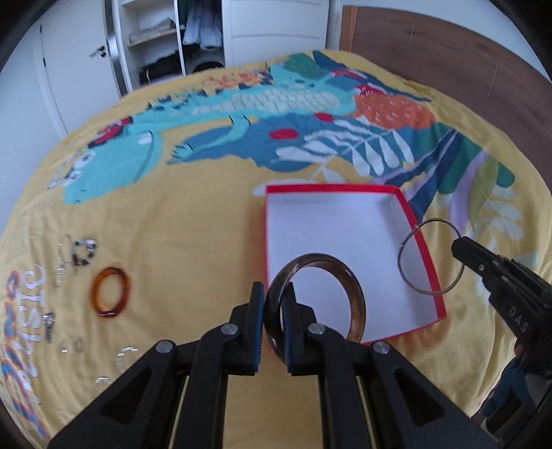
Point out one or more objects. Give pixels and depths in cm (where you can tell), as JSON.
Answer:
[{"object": "yellow bedspread", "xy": [207, 214], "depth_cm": 29.5}, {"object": "amber bangle", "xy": [110, 292]}, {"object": "red box", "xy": [419, 238], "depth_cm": 23.5}, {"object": "dark tortoiseshell bangle", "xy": [359, 307]}]

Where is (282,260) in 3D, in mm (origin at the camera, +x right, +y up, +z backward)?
(11, -33, -257)

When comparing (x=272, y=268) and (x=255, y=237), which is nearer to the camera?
(x=272, y=268)

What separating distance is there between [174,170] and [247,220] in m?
0.190

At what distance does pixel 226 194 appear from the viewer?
12.39 inches

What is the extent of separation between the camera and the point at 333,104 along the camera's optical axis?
20.69 inches

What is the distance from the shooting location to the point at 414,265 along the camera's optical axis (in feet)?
0.778

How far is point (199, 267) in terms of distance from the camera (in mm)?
250

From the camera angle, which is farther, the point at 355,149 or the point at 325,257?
the point at 355,149

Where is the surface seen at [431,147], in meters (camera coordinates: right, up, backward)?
(0.365, 0.197, -0.358)

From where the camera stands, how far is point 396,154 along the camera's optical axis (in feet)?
1.245

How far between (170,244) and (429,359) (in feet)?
1.229

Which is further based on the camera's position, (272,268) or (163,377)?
(272,268)

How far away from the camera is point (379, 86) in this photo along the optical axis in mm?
531

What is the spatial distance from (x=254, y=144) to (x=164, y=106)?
444 mm

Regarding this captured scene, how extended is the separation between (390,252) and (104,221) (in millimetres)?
464

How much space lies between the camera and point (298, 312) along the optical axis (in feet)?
0.297

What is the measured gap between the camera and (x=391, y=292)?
231mm
